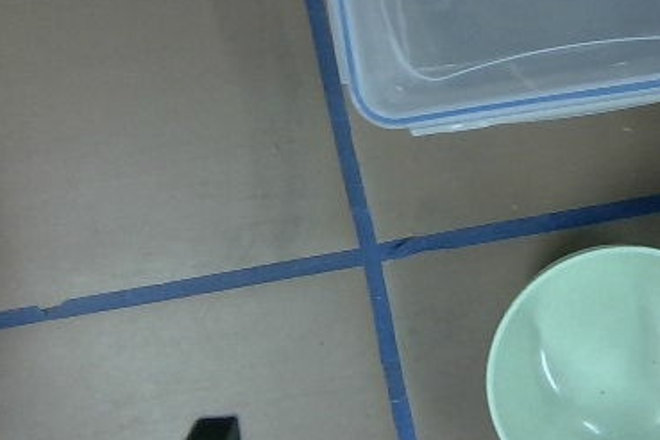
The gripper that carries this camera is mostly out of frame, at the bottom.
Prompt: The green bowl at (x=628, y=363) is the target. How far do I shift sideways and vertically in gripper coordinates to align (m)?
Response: It's 0.097 m to the right and 0.102 m down in the gripper's frame.

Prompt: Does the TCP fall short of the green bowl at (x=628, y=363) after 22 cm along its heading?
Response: yep

